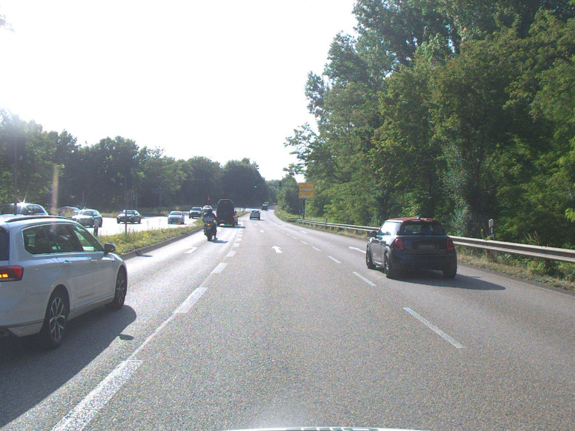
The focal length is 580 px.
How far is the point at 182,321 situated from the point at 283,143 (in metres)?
61.1

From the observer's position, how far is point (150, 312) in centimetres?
924

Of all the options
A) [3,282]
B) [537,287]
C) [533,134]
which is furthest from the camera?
[533,134]

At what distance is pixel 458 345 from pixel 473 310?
2.85 metres

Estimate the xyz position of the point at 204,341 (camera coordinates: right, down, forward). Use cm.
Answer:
(-101, 145, 706)

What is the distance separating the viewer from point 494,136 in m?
22.8

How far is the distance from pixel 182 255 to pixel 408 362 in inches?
651

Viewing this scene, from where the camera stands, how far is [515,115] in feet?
75.0

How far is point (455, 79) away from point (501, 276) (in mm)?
12440

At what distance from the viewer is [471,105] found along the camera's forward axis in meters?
25.1

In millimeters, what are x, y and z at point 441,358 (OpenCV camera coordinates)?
(1658, 1467, 6227)

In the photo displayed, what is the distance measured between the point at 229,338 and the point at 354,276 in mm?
7622

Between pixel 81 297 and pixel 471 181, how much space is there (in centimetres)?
2098

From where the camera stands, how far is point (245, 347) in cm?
675

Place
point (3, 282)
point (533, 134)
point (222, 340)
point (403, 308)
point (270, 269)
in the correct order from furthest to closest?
point (533, 134) → point (270, 269) → point (403, 308) → point (222, 340) → point (3, 282)

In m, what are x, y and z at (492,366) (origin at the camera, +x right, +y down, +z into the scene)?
(2.10, 1.48, 5.91)

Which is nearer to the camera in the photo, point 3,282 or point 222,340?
point 3,282

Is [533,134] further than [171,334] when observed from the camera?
Yes

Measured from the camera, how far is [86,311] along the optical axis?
7793 millimetres

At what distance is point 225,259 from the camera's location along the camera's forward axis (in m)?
19.6

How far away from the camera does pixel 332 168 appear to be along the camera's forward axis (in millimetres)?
61864

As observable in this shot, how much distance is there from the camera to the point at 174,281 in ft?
44.0

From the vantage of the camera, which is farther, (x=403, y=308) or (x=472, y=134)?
(x=472, y=134)
